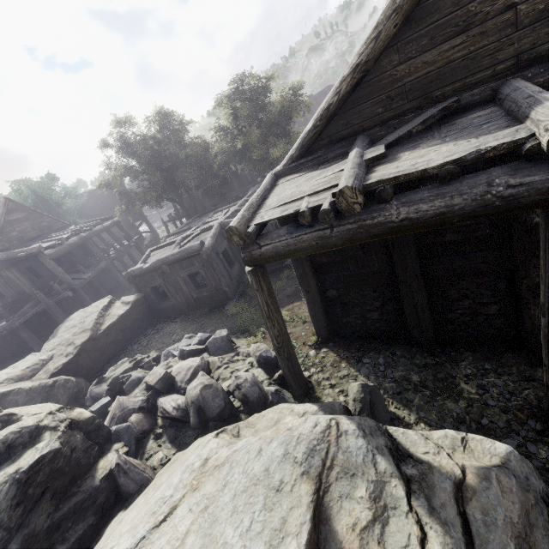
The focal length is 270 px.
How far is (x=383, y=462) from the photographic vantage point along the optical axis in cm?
358

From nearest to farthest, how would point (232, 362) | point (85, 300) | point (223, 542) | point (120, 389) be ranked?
point (223, 542) → point (232, 362) → point (120, 389) → point (85, 300)

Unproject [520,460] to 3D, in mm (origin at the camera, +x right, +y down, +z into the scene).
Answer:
(3228, 2439, 3605)

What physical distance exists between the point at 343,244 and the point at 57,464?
6322 millimetres

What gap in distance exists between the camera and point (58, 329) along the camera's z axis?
42.1 ft

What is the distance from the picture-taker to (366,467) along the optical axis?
354 cm

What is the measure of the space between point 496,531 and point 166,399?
6168mm

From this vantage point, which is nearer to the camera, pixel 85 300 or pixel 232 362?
pixel 232 362

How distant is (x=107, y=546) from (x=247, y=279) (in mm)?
10248

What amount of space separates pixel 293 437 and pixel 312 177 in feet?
14.6

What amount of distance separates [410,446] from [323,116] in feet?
19.2

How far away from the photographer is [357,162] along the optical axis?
14.6 feet

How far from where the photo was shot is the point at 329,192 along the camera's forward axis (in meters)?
4.52

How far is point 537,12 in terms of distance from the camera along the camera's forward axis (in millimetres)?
3795

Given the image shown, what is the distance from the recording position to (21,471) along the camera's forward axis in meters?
4.35

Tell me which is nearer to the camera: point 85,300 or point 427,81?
point 427,81

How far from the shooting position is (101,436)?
240 inches

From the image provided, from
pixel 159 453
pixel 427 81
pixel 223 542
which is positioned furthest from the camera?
pixel 159 453

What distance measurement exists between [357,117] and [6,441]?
340 inches

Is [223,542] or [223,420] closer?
[223,542]

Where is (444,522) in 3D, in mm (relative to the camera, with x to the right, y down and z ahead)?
(1895, 2764, 3055)

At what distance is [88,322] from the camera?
11734 mm

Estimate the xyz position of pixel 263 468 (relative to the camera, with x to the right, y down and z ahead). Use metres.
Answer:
(-0.15, 2.68, 3.78)
